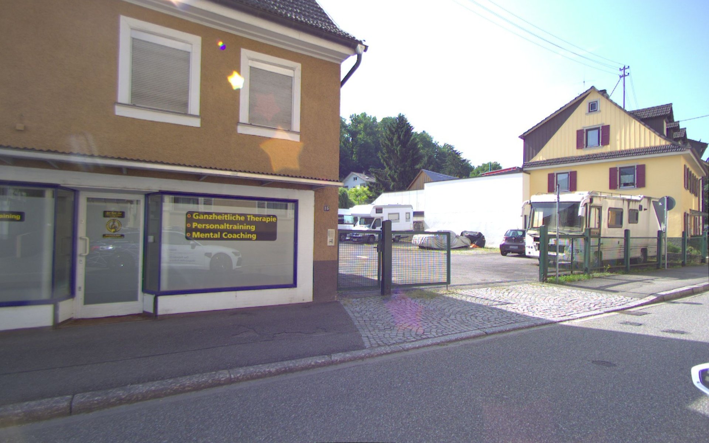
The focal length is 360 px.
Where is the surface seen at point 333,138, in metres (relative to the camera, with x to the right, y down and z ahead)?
(-0.51, -1.77, 7.86)

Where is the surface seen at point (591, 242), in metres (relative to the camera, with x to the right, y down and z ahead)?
(8.21, 0.61, 12.76)

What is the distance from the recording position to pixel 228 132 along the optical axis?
6739mm

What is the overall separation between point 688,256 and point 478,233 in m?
11.1

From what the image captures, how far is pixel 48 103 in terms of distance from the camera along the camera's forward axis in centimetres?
536

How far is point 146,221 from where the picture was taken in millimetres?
6156

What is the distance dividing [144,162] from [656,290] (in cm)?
1189

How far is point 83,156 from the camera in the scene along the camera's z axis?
4.89 meters

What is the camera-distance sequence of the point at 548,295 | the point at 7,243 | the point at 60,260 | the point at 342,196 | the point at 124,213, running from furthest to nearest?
1. the point at 342,196
2. the point at 548,295
3. the point at 124,213
4. the point at 60,260
5. the point at 7,243

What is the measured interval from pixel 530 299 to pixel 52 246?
9.21 metres

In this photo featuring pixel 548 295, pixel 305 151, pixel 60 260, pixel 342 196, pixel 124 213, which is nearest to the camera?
pixel 60 260

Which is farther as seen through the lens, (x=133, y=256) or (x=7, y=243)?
(x=133, y=256)

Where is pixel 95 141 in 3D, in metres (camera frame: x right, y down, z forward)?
(-4.09, -1.25, 5.69)

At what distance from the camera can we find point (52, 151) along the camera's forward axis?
479 cm

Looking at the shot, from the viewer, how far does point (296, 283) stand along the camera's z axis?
24.4 feet

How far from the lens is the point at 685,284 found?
416 inches

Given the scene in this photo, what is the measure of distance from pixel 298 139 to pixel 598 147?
23.1 meters

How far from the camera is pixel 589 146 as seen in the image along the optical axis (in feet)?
77.3

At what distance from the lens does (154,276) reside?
241 inches

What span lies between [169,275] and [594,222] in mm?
15570

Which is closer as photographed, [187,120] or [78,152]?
[78,152]

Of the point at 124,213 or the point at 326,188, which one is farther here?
the point at 326,188

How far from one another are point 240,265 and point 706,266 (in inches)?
749
